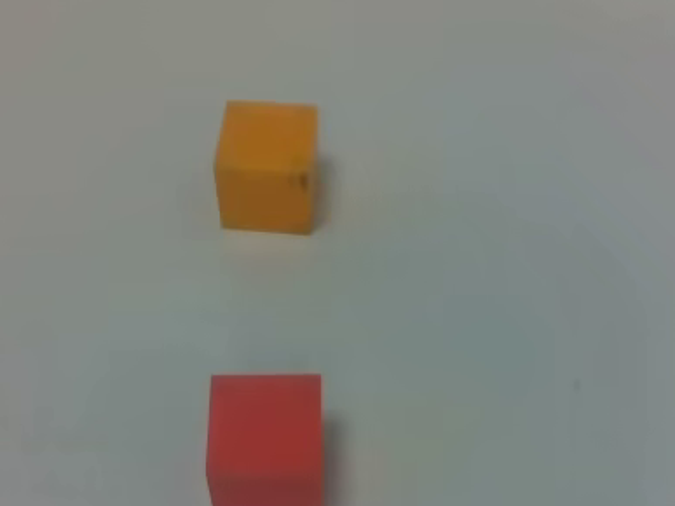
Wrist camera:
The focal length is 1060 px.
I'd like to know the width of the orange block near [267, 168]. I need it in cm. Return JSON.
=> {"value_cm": 4.3}
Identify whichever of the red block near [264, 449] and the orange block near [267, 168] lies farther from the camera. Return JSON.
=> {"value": "orange block"}
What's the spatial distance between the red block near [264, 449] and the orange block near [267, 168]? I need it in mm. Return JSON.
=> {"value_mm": 138}
